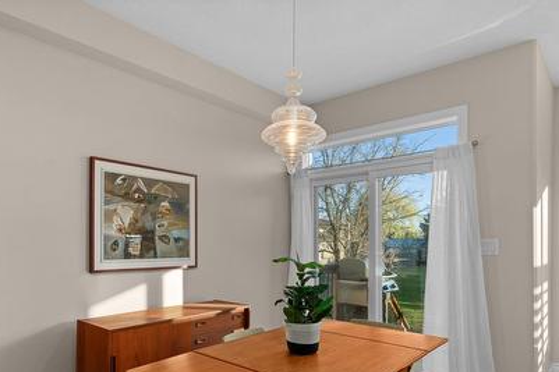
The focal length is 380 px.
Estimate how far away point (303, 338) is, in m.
1.947
